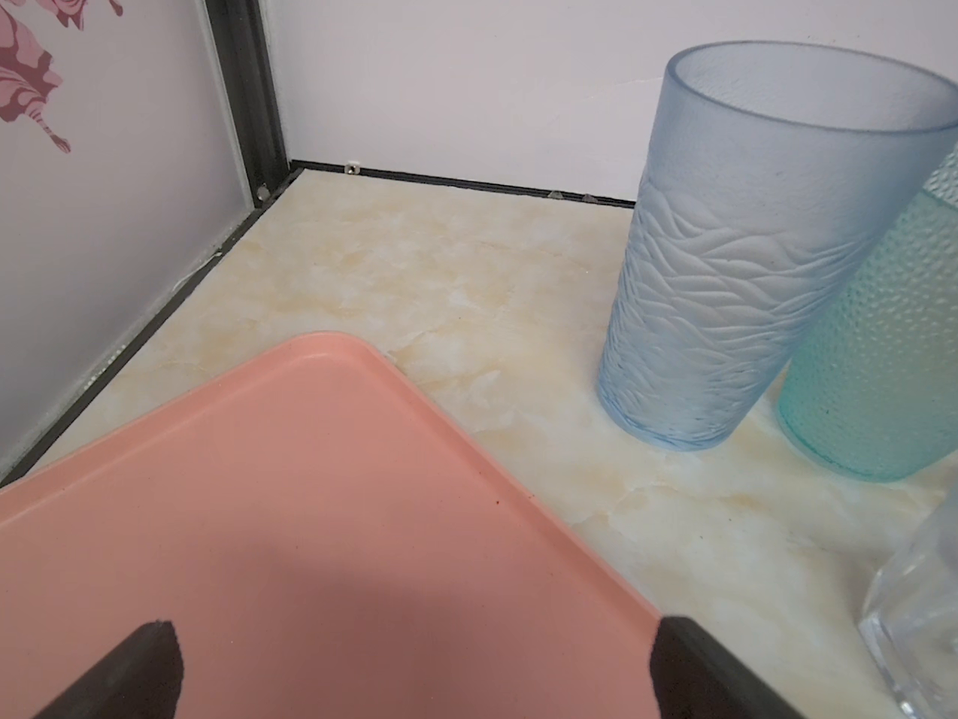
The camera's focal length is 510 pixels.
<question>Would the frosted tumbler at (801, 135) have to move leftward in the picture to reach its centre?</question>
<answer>yes</answer>
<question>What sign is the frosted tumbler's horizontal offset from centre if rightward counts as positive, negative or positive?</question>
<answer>positive</answer>
